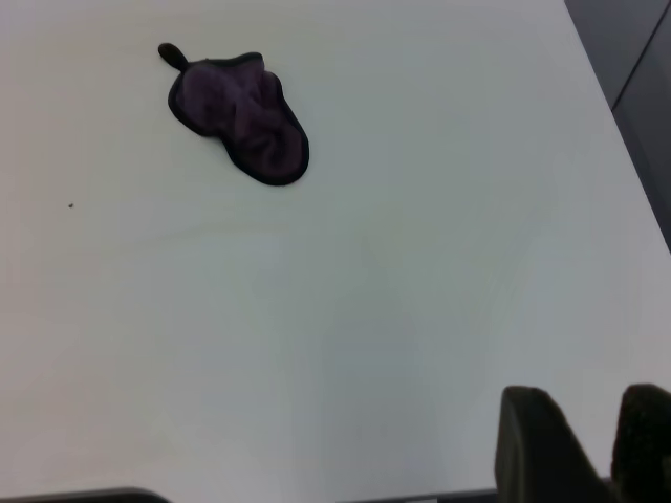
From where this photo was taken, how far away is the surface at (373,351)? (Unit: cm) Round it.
51 cm
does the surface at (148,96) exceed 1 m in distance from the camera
nope
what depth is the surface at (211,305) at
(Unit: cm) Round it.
53 cm
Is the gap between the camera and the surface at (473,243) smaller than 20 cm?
nope
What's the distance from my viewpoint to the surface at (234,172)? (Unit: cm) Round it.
60 cm
